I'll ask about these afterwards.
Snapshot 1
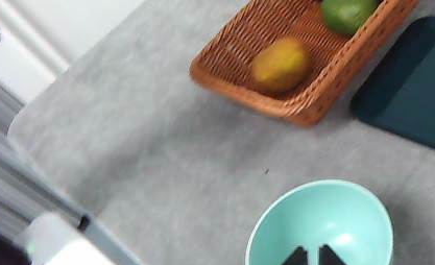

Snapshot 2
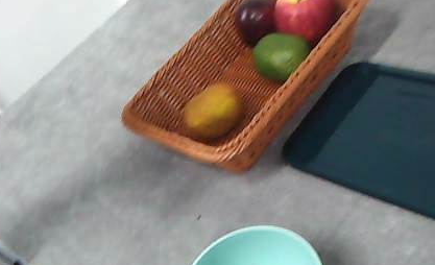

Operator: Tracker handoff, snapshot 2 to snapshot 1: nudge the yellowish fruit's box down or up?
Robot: up
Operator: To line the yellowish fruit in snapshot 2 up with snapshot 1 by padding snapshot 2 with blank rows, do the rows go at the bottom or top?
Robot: bottom
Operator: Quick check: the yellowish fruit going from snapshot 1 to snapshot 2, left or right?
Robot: left
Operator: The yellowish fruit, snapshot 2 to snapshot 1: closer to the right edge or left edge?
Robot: right edge
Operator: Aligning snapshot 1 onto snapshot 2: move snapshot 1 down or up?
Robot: down
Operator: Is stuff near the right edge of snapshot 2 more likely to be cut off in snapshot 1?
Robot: yes
